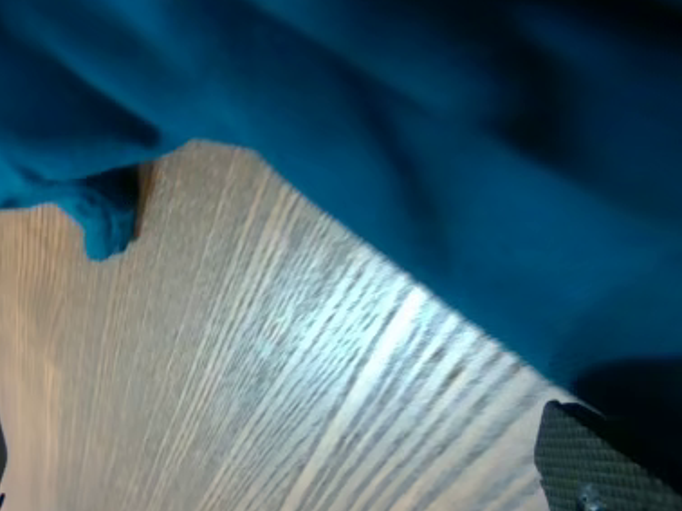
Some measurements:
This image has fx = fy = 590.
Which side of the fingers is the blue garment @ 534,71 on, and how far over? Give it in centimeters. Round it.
right: 4 cm
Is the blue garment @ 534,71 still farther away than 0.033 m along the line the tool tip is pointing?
nope
